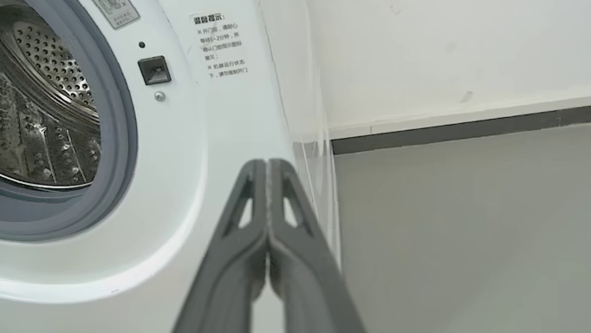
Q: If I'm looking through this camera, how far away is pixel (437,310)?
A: It's roughly 66.6 centimeters from the lens.
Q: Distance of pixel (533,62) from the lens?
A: 89.6 centimeters from the camera.
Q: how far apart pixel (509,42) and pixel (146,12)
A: approx 79.1 centimeters
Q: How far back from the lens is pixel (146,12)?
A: Somewhere near 31.0 centimeters.
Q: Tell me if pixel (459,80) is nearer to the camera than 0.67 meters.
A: No
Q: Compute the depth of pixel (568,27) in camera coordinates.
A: 85.3 centimeters, roughly.
